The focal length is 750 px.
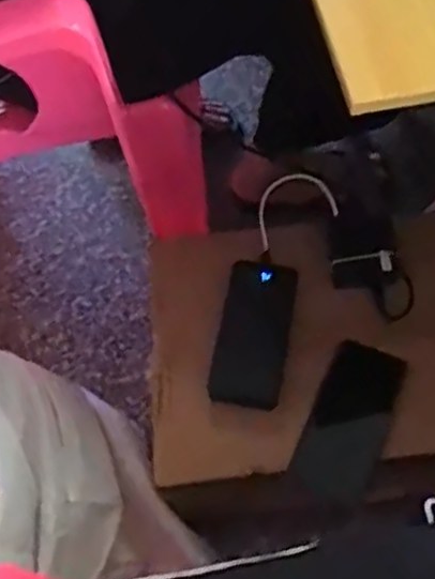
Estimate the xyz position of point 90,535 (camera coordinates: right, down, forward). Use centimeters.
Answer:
(-12.2, 23.8, 76.0)

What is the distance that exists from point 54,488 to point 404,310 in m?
0.394

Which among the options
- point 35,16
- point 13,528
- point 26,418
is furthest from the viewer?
point 26,418

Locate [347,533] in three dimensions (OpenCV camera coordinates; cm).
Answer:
(13.2, 24.6, 76.5)

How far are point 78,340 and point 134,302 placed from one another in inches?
3.50

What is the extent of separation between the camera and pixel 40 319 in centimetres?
104.6

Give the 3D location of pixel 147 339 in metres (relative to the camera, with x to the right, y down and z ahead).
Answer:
(-0.093, 0.067, 1.027)

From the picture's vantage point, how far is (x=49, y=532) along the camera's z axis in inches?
29.06

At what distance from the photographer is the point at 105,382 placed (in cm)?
100.1

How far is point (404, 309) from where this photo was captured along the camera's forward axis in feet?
2.619

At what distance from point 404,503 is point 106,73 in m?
0.508

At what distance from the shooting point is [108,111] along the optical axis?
28.89 inches

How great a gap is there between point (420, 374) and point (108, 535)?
0.356 m

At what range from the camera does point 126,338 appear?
102.7 centimetres

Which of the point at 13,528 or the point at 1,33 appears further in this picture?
the point at 13,528

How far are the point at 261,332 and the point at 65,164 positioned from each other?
1.599 ft

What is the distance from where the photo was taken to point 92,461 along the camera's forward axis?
30.16 inches

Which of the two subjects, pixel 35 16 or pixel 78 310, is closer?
pixel 35 16

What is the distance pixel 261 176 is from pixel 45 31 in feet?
1.628

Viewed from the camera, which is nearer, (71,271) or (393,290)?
(393,290)

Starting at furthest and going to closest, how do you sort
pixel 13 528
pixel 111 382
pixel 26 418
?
pixel 111 382 → pixel 26 418 → pixel 13 528

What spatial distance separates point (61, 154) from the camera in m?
1.128

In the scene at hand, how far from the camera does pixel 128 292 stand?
1.046m
